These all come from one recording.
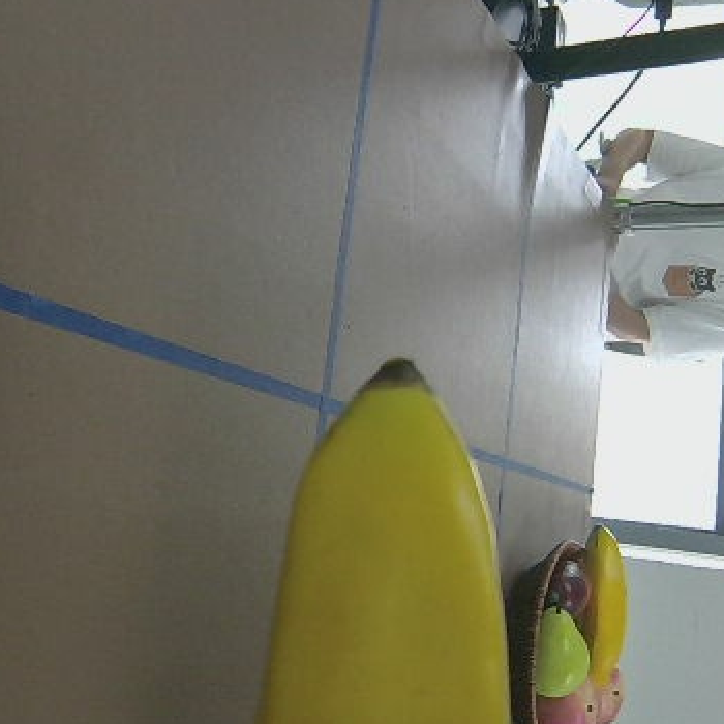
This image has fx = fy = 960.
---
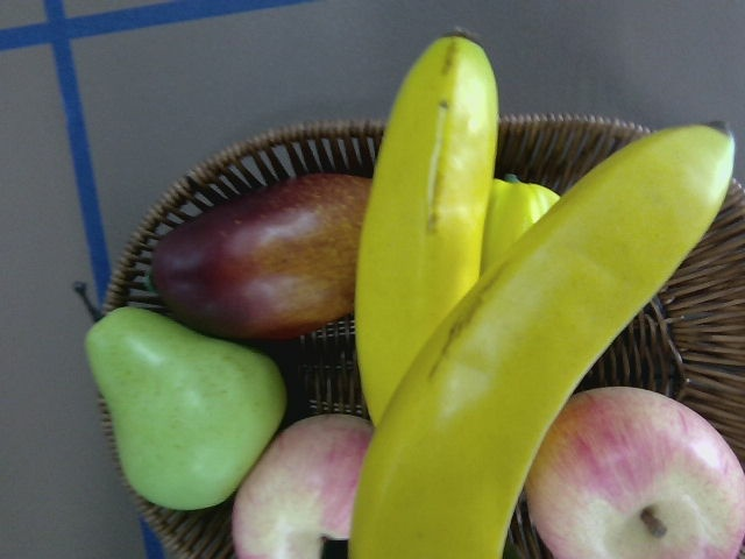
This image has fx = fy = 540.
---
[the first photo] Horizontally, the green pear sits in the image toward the right.
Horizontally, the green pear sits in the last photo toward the left.
